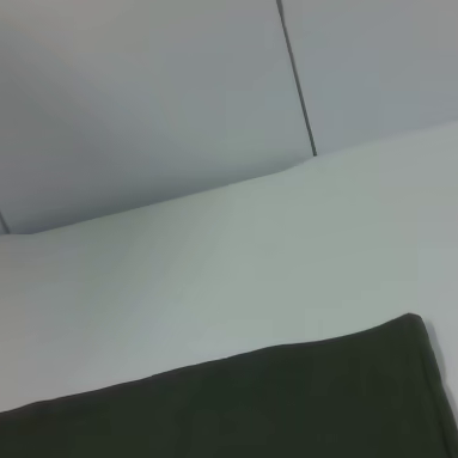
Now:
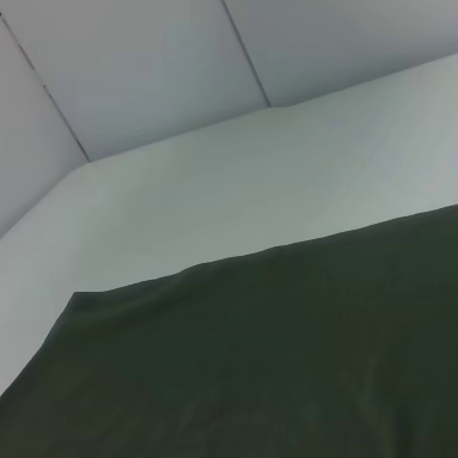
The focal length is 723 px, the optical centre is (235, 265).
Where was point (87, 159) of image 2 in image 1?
out of view
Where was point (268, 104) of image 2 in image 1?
[7, 230]
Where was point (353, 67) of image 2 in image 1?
[105, 196]
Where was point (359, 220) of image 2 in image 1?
[137, 371]
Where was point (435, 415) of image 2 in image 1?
out of view
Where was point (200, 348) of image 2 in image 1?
out of view
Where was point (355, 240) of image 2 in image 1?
[137, 397]
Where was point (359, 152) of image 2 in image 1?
[124, 289]
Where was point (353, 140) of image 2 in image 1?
[115, 275]
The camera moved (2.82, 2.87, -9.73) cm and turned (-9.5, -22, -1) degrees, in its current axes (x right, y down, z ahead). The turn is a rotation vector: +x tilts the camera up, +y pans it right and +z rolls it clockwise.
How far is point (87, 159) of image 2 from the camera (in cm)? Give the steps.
Same point in image 1: out of view, so can't triangulate
Estimated depth ≈ 123.4 cm
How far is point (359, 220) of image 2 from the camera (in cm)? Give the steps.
Same point in image 1: (137, 371)
Lens distortion: small
With the camera's turn undone = (137, 371) rotated by (9.5, 22, 1) degrees = (418, 251)
Parallax in x = 418 - 359 = 59 px
Pixels from centre = 418 - 235 = 183 px
Depth = (focal length × move right - pixels from centre × move ahead) / parallax = (723 × 2.82 - 183 × (-9.73)) / 59 = (2038.86 - (-1780.59)) / 59 = 3819.45 / 59 = 64.7 cm
